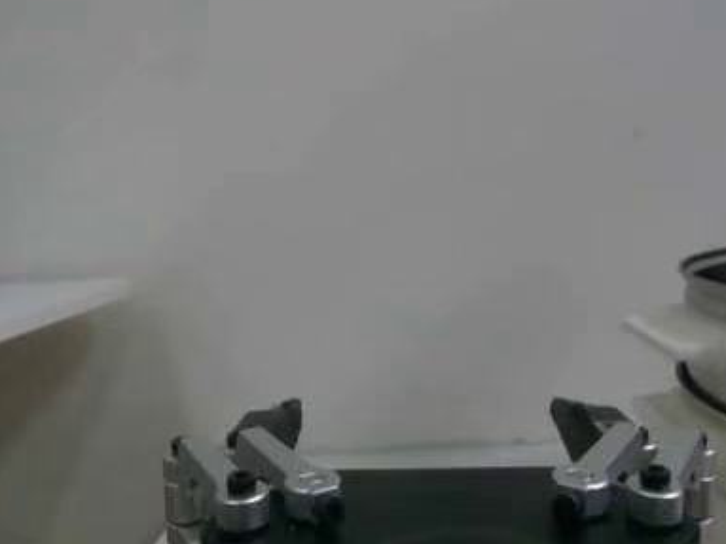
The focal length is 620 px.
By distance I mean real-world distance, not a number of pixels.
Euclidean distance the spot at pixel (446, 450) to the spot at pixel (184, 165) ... 407 mm.
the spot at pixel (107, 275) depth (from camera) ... 682 mm.
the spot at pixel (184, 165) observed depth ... 658 mm.
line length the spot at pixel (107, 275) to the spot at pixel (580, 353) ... 513 mm.
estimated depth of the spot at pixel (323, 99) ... 634 mm.
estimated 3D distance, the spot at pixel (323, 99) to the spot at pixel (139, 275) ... 272 mm.
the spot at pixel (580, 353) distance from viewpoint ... 649 mm.
